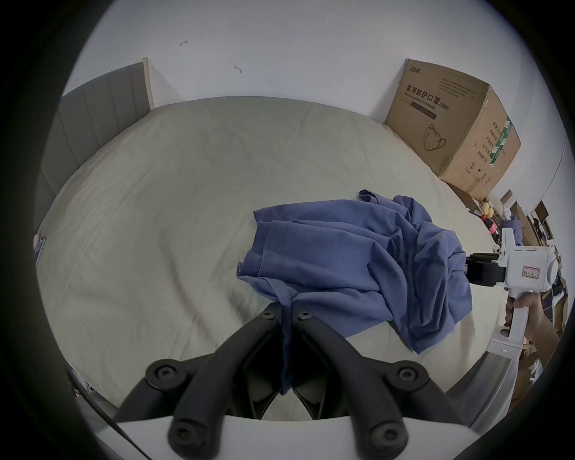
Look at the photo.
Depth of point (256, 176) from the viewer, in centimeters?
29.4cm
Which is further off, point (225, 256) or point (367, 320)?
Point (225, 256)
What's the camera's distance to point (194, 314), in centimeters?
15.3cm
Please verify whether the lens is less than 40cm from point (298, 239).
Yes
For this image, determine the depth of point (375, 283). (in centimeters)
18.0cm
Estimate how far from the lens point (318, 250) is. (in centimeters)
17.8cm
